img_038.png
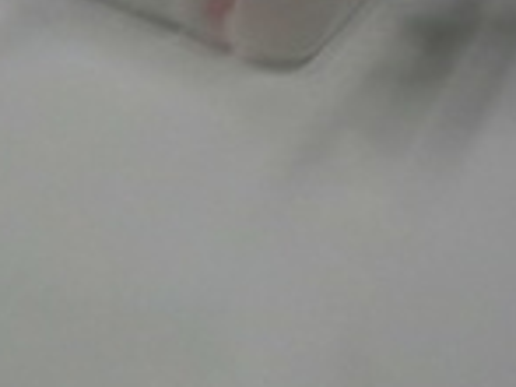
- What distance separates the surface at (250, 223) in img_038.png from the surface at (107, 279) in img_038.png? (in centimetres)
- about 5.4 centimetres
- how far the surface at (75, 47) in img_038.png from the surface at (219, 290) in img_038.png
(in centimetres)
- about 13.5 centimetres
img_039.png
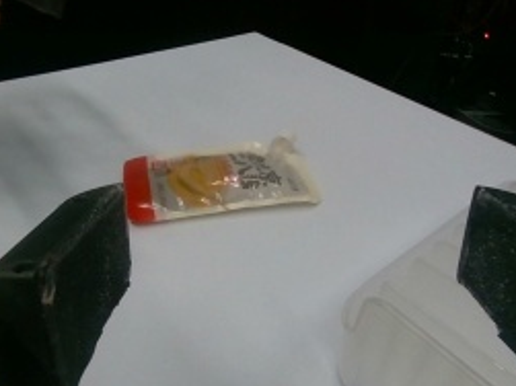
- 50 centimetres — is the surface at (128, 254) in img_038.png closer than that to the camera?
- yes
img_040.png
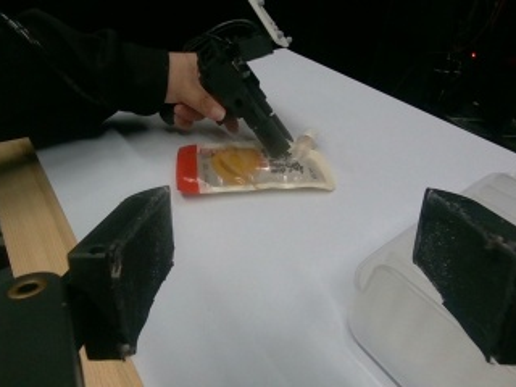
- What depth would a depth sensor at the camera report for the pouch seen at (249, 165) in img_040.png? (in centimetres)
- about 36.3 centimetres
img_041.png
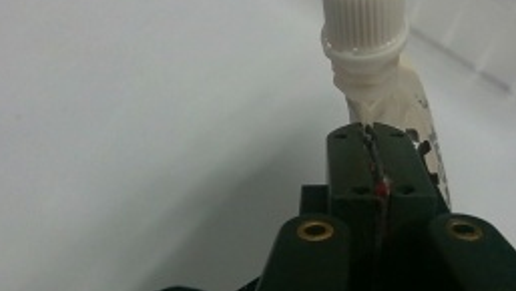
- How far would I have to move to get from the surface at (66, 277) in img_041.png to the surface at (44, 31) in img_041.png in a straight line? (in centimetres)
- about 13.4 centimetres
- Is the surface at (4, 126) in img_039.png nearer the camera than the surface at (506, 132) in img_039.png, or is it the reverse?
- the surface at (4, 126) in img_039.png
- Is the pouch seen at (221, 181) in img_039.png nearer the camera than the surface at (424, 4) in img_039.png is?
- yes
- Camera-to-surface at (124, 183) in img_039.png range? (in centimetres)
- about 38.4 centimetres
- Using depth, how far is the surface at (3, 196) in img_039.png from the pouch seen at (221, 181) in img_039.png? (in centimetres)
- about 18.2 centimetres
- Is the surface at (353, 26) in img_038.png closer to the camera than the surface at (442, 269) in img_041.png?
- no
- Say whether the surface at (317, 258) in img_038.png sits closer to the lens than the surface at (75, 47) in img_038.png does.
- yes
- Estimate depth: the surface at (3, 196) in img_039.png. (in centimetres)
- about 36.7 centimetres
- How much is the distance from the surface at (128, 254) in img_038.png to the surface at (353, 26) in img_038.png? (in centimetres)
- about 18.9 centimetres
